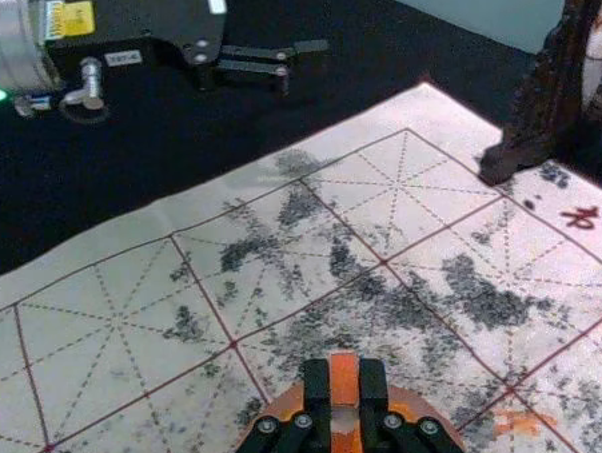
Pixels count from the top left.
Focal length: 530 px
Query: Less than 20 cm between the lens and the surface at 370,38?
Result: No.
Query: Depth of the surface at 16,444 from the viewer (cm)? Answer in a sentence.
Result: It's about 25.8 cm away.
Query: How far does the surface at 16,444 sit from the surface at 475,178 (cm)? Answer in a sentence.
Result: The distance is about 30.4 cm.
Query: Could you estimate how far the surface at 485,334 is from the camera (cm)? Answer in a sentence.
Result: That's 26.7 cm.
